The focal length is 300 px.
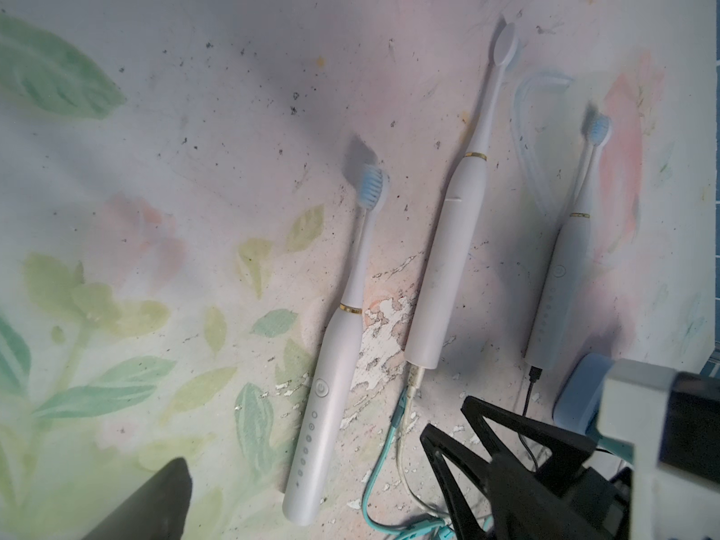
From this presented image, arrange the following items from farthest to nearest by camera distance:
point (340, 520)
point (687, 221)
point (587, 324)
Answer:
point (687, 221) > point (587, 324) > point (340, 520)

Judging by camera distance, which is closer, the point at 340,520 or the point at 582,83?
the point at 340,520

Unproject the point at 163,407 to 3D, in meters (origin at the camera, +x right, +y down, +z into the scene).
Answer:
(-0.104, 0.067, 0.148)

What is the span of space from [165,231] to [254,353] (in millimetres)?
76

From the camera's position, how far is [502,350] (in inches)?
11.56

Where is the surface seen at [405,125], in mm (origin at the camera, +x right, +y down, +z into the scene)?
(26, -81, 192)

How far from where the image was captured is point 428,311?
222 mm

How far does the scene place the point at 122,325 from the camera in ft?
0.43

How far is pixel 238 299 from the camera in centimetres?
15.8

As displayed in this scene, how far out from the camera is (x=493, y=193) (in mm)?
244

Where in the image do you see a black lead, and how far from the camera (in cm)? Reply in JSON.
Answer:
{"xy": [530, 397], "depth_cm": 34.2}

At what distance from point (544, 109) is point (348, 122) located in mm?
173

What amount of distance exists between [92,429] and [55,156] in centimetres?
11.6

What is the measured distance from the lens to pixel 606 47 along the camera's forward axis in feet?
0.90

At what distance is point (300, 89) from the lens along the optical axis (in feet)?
0.51

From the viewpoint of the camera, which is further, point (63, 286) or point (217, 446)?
point (217, 446)

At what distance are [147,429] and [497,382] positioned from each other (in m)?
0.29

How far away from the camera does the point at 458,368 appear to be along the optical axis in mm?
266
